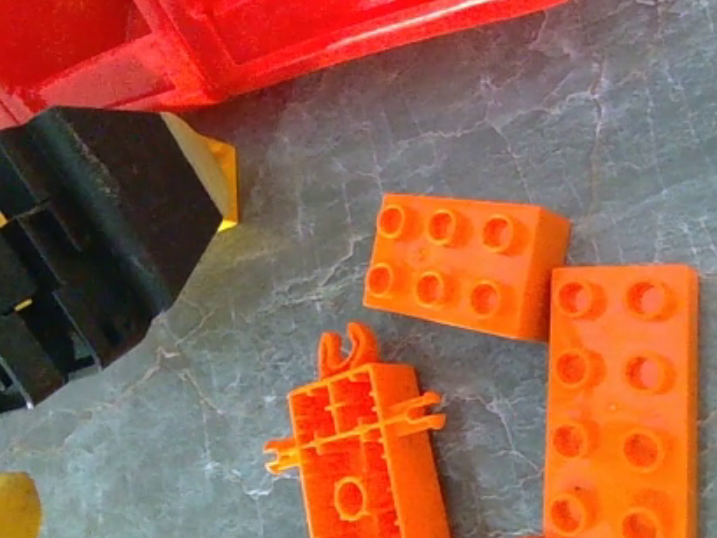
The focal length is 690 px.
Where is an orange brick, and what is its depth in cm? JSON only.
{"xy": [456, 263], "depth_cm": 17.2}
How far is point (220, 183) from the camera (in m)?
0.218
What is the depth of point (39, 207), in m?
0.172
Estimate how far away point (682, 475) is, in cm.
14.1
